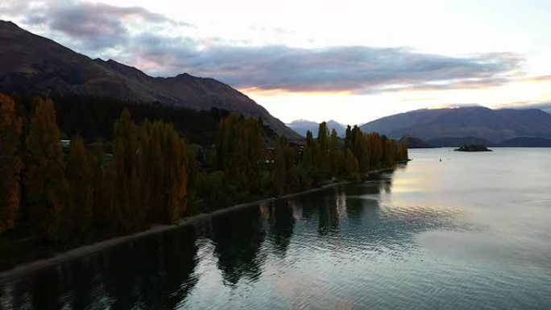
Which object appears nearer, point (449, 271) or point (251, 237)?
point (449, 271)

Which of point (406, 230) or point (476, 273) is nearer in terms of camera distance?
point (476, 273)

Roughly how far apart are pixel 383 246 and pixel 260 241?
16.9 metres

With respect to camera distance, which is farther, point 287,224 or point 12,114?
point 287,224

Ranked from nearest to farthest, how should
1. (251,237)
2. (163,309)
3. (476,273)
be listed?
(163,309)
(476,273)
(251,237)

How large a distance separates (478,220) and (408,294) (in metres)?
41.3

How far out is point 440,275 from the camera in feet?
142

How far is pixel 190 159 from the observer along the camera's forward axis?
7562cm

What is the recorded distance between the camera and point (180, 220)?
7212 centimetres

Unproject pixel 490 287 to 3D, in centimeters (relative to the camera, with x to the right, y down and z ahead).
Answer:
(1970, 1208, 3972)

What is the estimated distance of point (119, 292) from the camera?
40594mm

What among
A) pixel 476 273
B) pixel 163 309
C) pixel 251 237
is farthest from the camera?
pixel 251 237

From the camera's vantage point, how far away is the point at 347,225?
7075cm

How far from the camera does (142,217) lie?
206ft

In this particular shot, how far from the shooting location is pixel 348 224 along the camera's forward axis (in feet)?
234

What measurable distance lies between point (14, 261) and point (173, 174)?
84.2ft

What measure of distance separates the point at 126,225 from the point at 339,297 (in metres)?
34.6

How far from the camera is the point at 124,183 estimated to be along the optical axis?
2347 inches

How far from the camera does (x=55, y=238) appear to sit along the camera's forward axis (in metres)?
51.3

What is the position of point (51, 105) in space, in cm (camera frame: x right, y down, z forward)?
(-2787, -613, 5416)

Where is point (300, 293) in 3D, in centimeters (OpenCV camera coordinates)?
(231, 1260, 3950)

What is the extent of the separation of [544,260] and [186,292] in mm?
38497

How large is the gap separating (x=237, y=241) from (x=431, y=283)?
28.3 m
